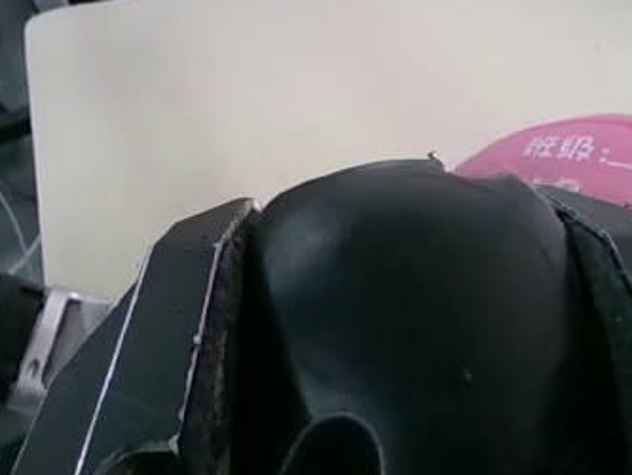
**Question:** What's the depth of the black T-handle at <397, 358> in this frame? A rough figure will do.
**Answer:** 68 mm

**Question:** What's the depth of the point at <629, 306> in this frame? A rough figure will do.
**Answer:** 69 mm

**Question:** What's the depth of the point at <437, 462> in this frame? A rough figure will do.
**Answer:** 65 mm

**Question:** What's the depth of the point at <558, 348> in this frame? A rough figure will do.
**Answer:** 71 mm

**Question:** What's the depth of the point at <295, 361> in this frame? A rough figure will do.
**Answer:** 71 mm

**Question:** What's the depth of the point at <200, 274> in this frame? A rough figure will do.
**Answer:** 73 mm

**Question:** In three-dimensional space, how far apart are the point at <437, 462> and the black T-handle at <397, 358>? A rough figure will do.
**Answer:** 9 mm

**Question:** Compute the depth of the point at <124, 320> in camera coordinates. A rough figure will do.
**Answer:** 69 mm

